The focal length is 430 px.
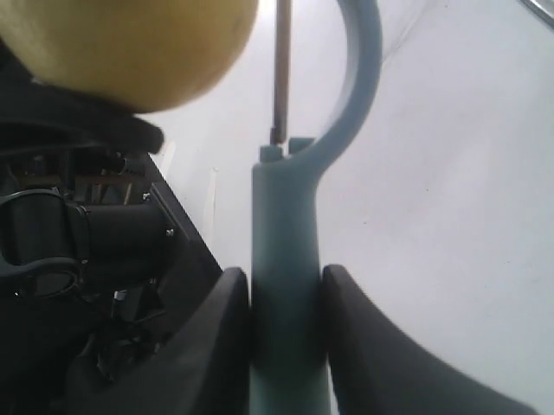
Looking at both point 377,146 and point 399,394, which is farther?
point 377,146

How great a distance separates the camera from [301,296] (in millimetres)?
102

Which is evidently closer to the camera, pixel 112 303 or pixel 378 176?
pixel 378 176

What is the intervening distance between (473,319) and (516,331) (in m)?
0.022

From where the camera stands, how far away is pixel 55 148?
0.111 m

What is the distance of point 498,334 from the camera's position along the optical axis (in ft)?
0.744

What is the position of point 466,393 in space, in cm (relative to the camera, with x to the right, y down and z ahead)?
(2.7, 2.9, 6.2)

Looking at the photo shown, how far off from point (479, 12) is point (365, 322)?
22.0 centimetres

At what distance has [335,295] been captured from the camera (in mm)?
99

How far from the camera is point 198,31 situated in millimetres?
83

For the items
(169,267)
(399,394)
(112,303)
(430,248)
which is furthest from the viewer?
(112,303)

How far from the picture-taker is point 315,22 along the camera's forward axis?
1.101ft

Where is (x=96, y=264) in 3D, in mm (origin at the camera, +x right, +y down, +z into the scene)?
(-182, 76, 435)

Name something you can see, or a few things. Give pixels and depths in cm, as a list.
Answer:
- yellow lemon (129,48): 8.0 cm
- pale teal peeler (286,259): 10.3 cm

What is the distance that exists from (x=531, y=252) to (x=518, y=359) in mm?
55

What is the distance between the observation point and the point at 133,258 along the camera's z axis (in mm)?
460

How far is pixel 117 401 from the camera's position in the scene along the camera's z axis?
0.201 ft

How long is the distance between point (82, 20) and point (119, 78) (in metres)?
0.012
